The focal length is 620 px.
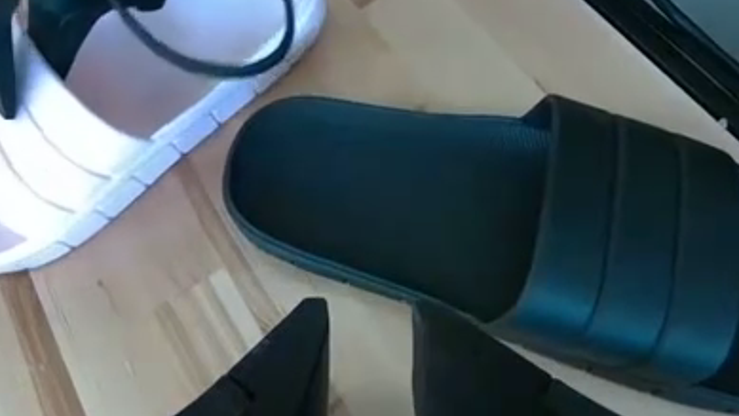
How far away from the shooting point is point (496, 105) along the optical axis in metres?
0.312

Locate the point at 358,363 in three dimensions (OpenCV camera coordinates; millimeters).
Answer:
(-5, 68, 268)

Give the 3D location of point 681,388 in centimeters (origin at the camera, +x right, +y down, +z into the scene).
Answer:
(11.3, 6.6, 23.1)

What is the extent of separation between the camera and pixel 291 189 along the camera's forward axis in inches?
10.60

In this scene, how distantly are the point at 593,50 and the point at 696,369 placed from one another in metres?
0.170

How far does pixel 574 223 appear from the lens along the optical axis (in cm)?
20.9

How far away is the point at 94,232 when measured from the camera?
0.982 ft

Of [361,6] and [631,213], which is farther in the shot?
[361,6]

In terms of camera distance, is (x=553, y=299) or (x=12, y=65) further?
(x=12, y=65)

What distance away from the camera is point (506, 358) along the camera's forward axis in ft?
0.271

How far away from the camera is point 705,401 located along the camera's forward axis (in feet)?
0.779

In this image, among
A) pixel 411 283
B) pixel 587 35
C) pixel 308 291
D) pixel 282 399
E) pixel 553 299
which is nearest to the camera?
pixel 282 399

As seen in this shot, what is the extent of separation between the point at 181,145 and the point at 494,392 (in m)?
0.259

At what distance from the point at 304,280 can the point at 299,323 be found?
0.196 meters

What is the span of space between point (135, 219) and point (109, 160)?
44 millimetres

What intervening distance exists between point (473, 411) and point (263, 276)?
22.5cm

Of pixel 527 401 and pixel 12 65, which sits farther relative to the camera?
pixel 12 65

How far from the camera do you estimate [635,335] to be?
0.687ft

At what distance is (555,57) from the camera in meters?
0.320

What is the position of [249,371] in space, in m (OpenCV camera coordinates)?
(-0.015, 0.020, 0.074)

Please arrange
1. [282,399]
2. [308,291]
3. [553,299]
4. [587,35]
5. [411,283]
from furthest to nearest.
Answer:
[587,35] > [308,291] > [411,283] > [553,299] > [282,399]

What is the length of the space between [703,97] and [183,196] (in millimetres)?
257

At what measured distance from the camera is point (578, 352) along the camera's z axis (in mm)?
221
